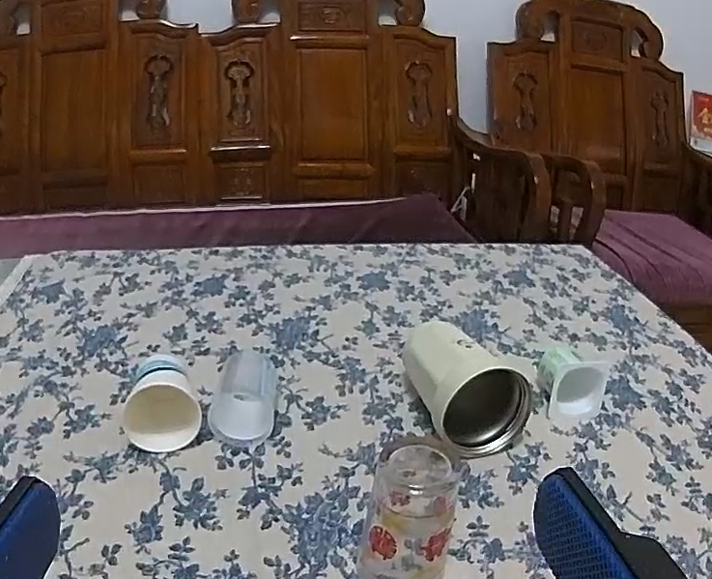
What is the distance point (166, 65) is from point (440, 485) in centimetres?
144.4

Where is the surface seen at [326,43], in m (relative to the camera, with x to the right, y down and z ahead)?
(-0.071, -0.670, 1.520)

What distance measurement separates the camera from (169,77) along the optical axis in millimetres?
1476

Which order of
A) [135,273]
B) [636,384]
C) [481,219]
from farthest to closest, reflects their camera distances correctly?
1. [481,219]
2. [135,273]
3. [636,384]

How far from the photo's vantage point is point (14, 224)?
1.366 meters

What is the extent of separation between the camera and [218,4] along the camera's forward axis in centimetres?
147.5

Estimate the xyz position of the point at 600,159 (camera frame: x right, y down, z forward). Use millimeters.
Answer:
(759, -400, 1699)

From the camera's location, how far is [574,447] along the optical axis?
1.769 feet

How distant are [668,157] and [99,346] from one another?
1.768m

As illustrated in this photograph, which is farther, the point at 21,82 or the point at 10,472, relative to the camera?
the point at 21,82

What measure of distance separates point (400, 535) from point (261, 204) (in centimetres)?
128.1

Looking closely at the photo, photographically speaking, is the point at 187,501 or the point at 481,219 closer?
the point at 187,501

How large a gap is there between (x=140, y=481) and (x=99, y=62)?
1.353 meters

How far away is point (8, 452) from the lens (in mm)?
465

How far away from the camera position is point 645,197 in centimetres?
172.4

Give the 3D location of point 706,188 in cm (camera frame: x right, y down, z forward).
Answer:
(110.0, -32.0, 160.6)

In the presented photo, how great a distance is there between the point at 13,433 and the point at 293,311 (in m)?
0.383

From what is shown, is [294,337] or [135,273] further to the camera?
[135,273]

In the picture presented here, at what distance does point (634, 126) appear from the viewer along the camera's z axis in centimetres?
168.3

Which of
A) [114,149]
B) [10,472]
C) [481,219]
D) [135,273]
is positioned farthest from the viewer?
[114,149]

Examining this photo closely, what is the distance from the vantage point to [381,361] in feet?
2.196

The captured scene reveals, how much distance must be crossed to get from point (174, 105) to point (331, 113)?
0.426 meters

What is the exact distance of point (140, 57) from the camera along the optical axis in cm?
145.2
